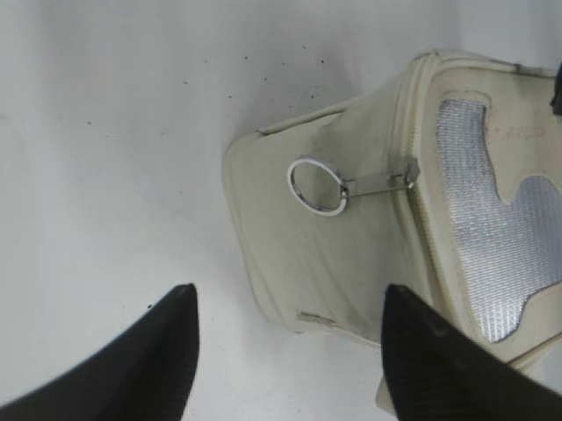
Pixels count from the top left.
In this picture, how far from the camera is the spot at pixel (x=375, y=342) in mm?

185

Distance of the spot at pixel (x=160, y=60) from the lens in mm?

247

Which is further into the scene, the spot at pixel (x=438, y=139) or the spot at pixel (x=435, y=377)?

spot at pixel (x=438, y=139)

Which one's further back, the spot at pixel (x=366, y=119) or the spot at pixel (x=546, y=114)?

spot at pixel (x=546, y=114)

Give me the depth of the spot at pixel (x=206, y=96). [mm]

263

